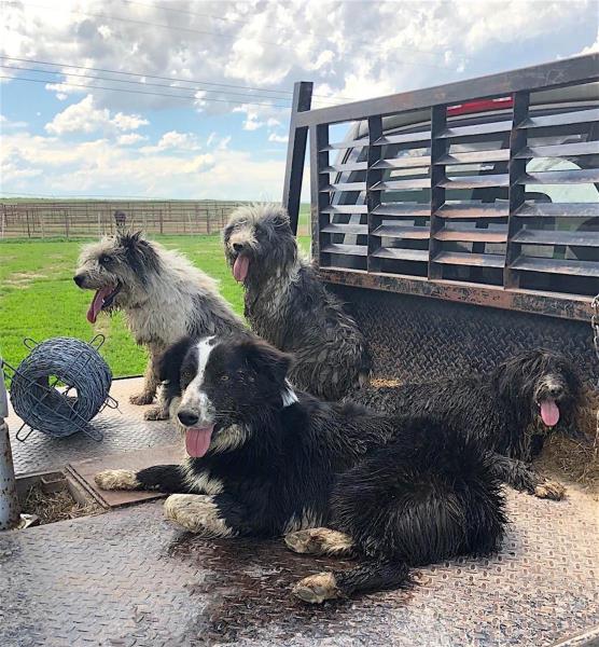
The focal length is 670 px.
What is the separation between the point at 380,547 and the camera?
8.19 feet

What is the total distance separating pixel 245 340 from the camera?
120 inches

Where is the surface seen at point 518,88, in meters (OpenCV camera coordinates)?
(1.05, -1.13, 3.20)

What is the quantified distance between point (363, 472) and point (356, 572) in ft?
1.83

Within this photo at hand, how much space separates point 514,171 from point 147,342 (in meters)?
3.17

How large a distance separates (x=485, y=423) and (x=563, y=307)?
787 millimetres

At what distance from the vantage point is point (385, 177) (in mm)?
4328

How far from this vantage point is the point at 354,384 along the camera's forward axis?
14.9 ft

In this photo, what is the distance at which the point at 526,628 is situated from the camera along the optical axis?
1.97 m

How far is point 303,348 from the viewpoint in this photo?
476 cm

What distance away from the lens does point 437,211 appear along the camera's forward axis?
3707 millimetres

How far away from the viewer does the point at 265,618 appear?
2027 mm

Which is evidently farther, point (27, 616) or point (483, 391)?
point (483, 391)

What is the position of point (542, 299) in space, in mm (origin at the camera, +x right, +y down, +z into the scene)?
(1194, -119, 3270)

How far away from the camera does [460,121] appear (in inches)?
161

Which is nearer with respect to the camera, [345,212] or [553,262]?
[553,262]

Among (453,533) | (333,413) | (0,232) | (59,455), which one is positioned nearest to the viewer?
(453,533)

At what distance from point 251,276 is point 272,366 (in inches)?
77.9

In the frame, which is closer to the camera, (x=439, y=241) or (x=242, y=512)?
(x=242, y=512)

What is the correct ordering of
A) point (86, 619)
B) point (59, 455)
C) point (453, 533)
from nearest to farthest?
point (86, 619) < point (453, 533) < point (59, 455)

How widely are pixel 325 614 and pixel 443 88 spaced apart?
2705 millimetres

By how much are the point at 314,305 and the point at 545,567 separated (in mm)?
2662

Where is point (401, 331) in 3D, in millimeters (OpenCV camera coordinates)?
(653, 52, 4270)
